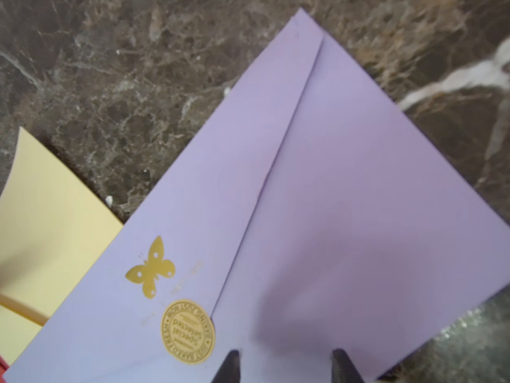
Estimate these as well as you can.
Question: If the image were rotated 180 degrees in its own plane, which side of the round gold seal at x=189, y=330 would the purple envelope at x=318, y=203 be on, right or left?
Answer: Left

Question: After releasing the purple envelope at x=318, y=203, which way in the camera image should the wrist move to get to the round gold seal at x=189, y=330, left or right?
Answer: Left

